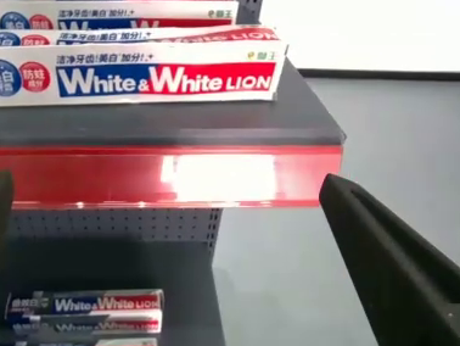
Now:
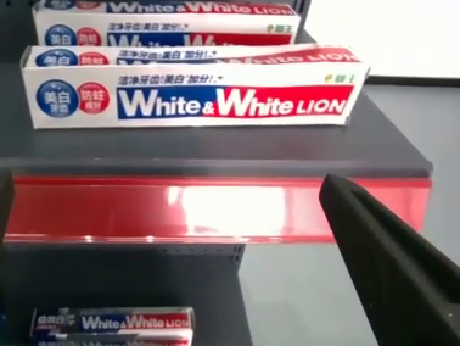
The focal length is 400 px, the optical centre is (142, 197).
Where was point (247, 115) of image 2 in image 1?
[180, 91]
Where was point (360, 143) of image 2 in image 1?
[283, 115]
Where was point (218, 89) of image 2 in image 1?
[150, 67]
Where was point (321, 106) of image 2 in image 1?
[249, 83]
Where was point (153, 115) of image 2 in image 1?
[93, 92]
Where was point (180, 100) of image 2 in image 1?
[116, 78]
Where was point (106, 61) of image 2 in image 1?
[47, 42]
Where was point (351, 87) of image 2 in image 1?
[273, 64]
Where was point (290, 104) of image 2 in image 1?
[219, 80]
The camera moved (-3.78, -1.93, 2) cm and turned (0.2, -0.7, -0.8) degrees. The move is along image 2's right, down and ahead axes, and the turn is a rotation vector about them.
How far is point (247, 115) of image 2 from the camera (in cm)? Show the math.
Match in image 1: (180, 91)
Lens distortion: small
Corrected for the turn = (180, 91) rotated by (-0.2, 0.7, 0.8) degrees = (186, 93)
Parallax in x = 186 - 247 = -61 px
Pixels from centre = 186 - 142 = 44 px
Depth = (focal length * move right - pixels from centre * move ahead) / parallax = (400 * (-3.78) - 44 * 2) / (-61) = (-1512 - 88) / (-61) = -1600 / (-61) = 26.2 cm
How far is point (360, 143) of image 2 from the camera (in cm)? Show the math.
Match in image 1: (283, 115)
Lens distortion: small
Corrected for the turn = (283, 115) rotated by (-0.2, 0.7, 0.8) degrees = (290, 118)
Parallax in x = 290 - 360 = -70 px
Pixels from centre = 290 - 142 = 148 px
Depth = (focal length * move right - pixels from centre * move ahead) / parallax = (400 * (-3.78) - 148 * 2) / (-70) = (-1512 - 296) / (-70) = -1808 / (-70) = 25.8 cm
